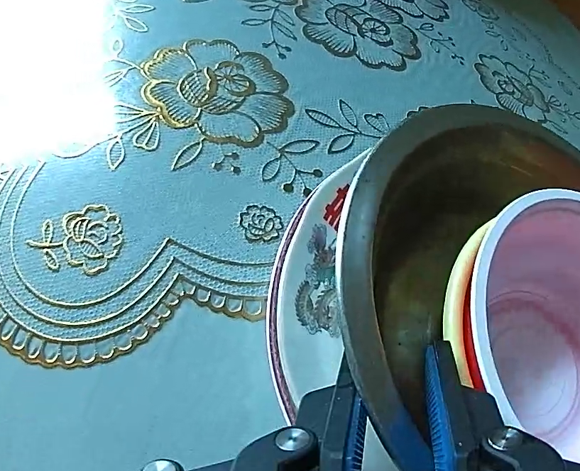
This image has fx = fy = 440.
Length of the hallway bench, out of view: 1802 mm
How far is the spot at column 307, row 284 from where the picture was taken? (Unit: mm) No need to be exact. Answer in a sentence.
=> From the lens, the spot at column 307, row 284 is about 150 mm away.
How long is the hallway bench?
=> The hallway bench is 1802 mm long.
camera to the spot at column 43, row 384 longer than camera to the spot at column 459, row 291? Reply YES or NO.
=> YES
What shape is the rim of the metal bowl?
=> Round
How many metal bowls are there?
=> Just one
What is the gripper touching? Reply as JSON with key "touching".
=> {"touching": "metal bowl"}
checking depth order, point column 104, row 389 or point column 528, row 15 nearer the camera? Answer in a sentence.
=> Out of point column 104, row 389 and point column 528, row 15, closest to the camera is point column 104, row 389.
